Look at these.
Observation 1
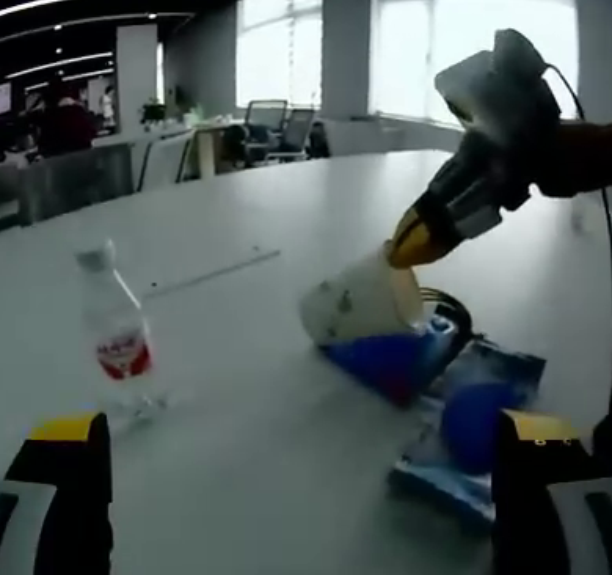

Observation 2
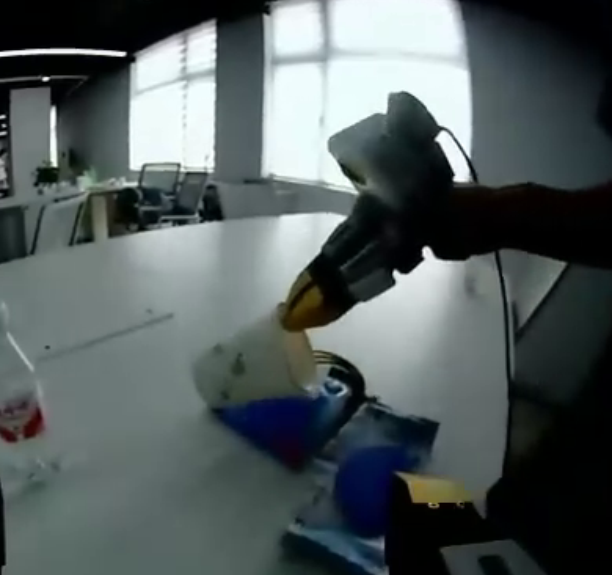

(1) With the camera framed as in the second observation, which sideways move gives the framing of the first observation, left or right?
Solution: left
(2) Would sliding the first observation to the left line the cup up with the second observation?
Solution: yes
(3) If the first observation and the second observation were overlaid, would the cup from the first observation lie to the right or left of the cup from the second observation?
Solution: right
